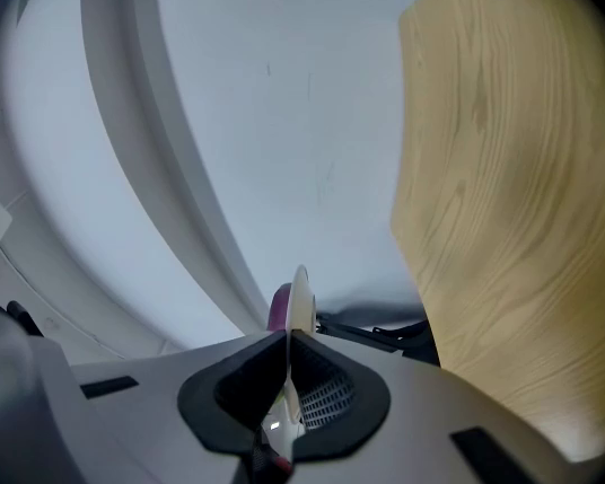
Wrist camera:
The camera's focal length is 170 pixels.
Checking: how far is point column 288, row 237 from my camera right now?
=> Approx. 0.664 m
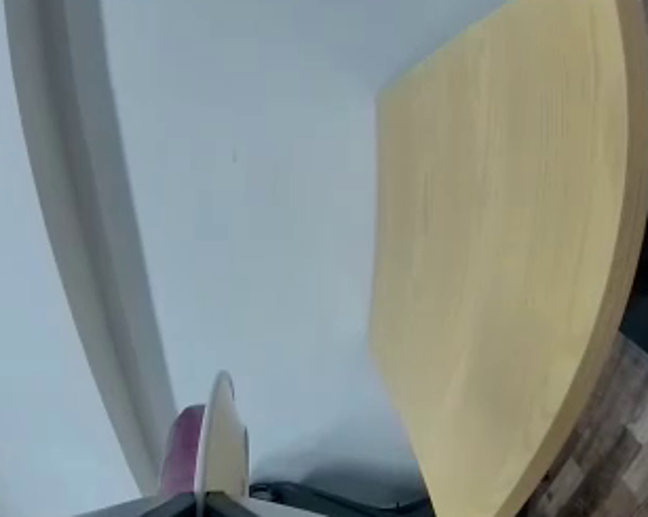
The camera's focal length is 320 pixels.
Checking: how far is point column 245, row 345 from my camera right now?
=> Approx. 0.896 m
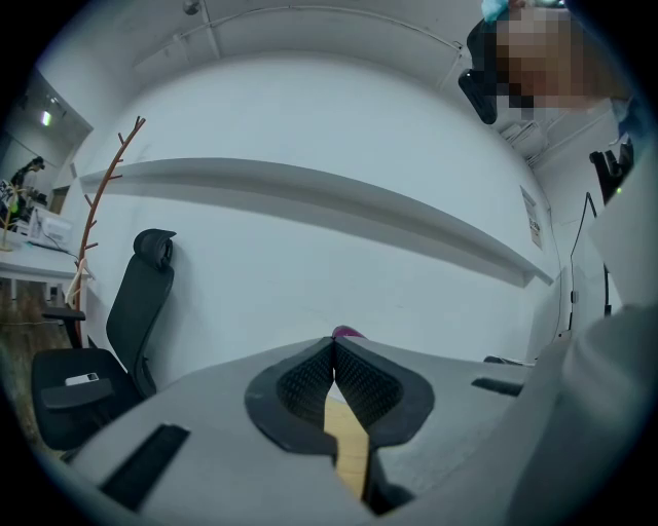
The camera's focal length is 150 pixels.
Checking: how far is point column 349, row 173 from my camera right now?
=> Approx. 0.557 m
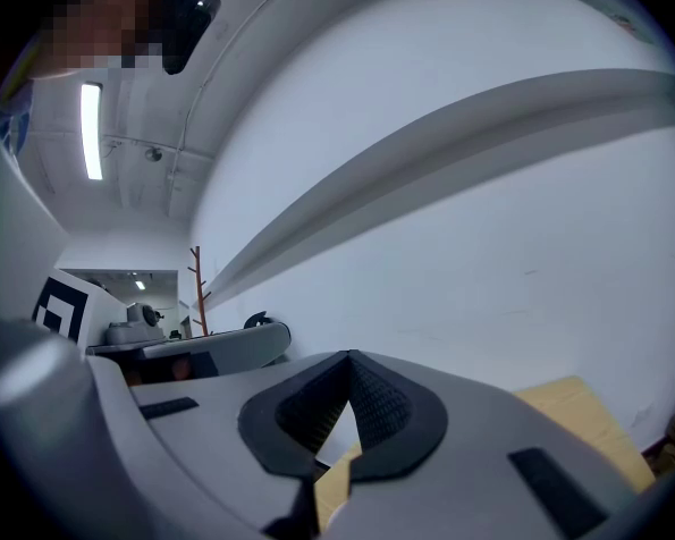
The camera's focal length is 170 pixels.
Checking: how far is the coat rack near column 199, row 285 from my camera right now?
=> Approx. 1.152 m
